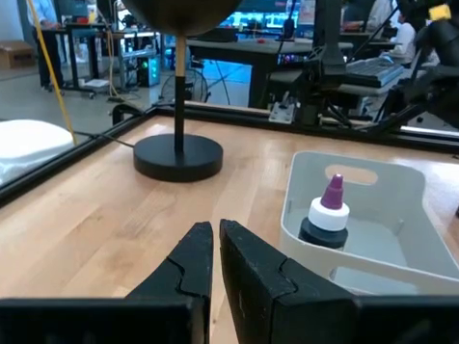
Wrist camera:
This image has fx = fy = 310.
1. What's the left-right separation from the fingertips to the purple-tipped bottle seen at (323, 232)?
Approximately 97 mm right.
2. Would the purple-tipped bottle seen at (323, 232) remain out ahead of the end effector after it moves 50 mm forward? (Y/N)
Y.
3. How much up or down, in gripper terms, separates the jaws' aim from the purple-tipped bottle seen at (323, 232)?
Move 69 mm down.
